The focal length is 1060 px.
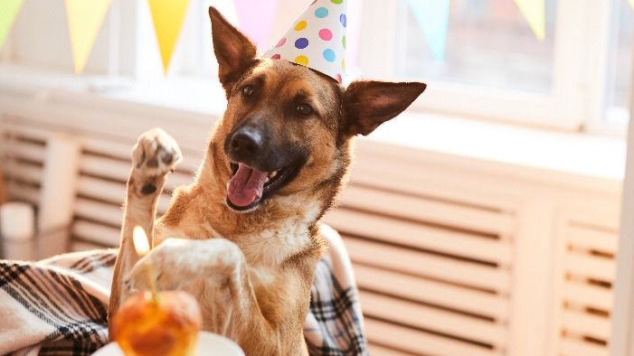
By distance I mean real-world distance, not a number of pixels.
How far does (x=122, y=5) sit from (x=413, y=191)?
1.23 meters

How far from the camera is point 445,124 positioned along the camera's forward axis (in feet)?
9.40

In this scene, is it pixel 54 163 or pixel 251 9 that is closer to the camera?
pixel 251 9

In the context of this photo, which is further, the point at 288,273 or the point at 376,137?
the point at 376,137

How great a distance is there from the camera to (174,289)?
1094mm

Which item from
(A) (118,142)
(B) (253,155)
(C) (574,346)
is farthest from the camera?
(A) (118,142)

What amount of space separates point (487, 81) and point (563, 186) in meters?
0.62

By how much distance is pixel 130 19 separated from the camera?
3314 mm

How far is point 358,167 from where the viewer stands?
8.96 feet

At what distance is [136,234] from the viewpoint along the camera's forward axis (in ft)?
3.77

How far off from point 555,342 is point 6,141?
1.82 m

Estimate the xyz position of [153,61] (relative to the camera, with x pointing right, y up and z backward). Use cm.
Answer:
(-53, 37, -340)

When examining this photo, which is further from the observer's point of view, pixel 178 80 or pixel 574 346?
pixel 178 80

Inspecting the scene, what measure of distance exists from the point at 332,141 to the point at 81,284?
1.59ft

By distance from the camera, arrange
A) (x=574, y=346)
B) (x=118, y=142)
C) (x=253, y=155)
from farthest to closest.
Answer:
(x=118, y=142) > (x=574, y=346) > (x=253, y=155)

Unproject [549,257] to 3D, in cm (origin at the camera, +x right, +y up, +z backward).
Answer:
(54, -18, -249)

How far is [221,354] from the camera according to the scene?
104 centimetres

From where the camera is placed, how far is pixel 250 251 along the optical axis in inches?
49.7

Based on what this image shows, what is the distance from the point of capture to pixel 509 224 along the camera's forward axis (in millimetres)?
2529

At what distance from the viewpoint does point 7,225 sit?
121 inches

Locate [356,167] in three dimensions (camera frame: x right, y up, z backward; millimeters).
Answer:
(102, 27, -2727)

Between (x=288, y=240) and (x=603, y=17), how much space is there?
1.66 m

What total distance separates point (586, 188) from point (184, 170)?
1.12 meters
